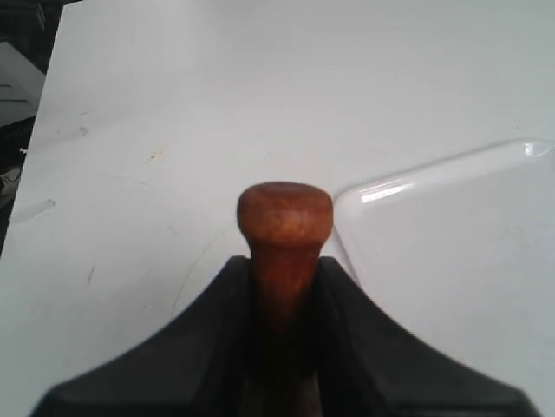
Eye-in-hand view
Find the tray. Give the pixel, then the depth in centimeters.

(460, 252), 29.8 cm

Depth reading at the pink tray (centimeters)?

not visible

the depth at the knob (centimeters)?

10.2

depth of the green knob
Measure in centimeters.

not in this picture

